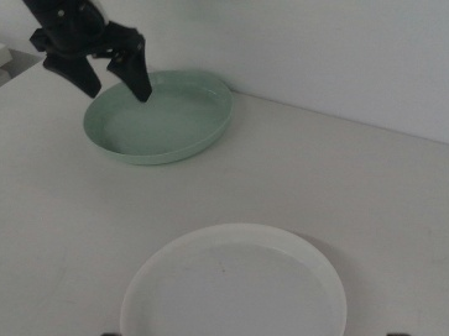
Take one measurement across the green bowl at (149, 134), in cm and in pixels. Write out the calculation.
Physical span ≈ 18.0 cm
Opposite edges: (93, 140), (231, 94)
Span in the image = sqrt((231 - 93)^2 + (140 - 94)^2) = 145 px
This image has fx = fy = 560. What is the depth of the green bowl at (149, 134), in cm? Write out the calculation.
Distance = focal length * physical span / span in the image = 560 * 18.0 / 145 = 69.5 cm
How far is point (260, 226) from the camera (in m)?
0.531
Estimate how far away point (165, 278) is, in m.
0.518
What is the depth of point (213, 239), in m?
0.540
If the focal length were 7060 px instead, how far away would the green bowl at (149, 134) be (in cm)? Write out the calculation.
Distance = focal length * physical span / span in the image = 7060 * 18.0 / 145 = 876.4 cm
